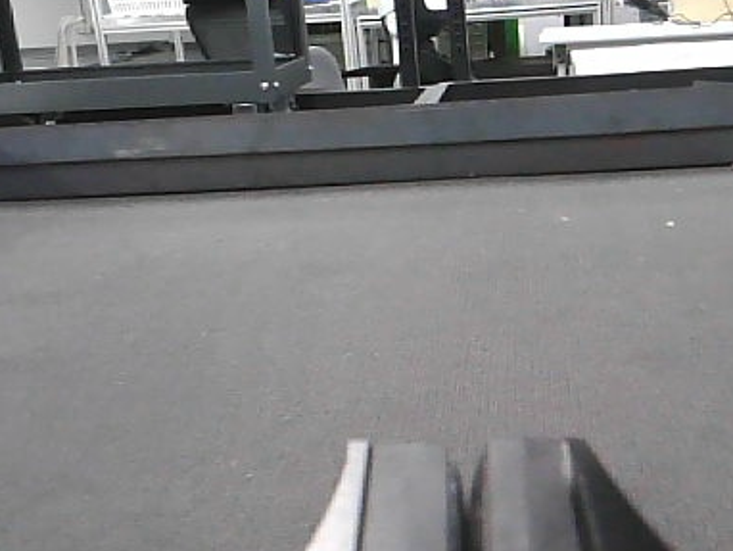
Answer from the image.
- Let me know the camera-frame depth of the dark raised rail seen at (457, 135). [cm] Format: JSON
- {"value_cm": 94.8}
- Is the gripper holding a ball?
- No, it isn't.
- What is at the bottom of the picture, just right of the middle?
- It is the pair of dark gripper fingers, seen close up.
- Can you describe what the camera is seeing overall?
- The camera looks across a mostly bare, dark grey surface toward a raised dark edge that runs across the picture. Beyond that edge is a cluttered indoor area with metal framing, white furniture and other equipment.
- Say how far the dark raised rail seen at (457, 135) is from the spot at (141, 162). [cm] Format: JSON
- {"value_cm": 33.4}
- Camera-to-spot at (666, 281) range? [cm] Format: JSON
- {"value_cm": 63.1}
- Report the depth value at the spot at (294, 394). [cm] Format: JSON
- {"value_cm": 53.5}
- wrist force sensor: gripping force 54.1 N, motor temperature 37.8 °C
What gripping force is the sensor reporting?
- The gripping force is 54.1 N.
